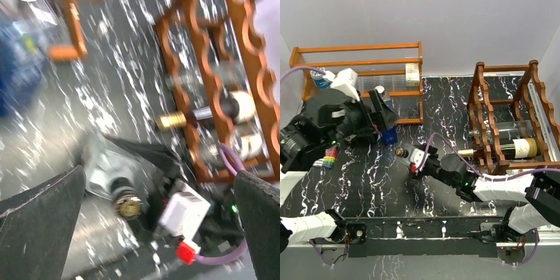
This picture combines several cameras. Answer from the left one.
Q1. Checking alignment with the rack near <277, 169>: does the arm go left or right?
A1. Right

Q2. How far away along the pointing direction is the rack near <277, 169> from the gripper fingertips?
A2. About 16.7cm

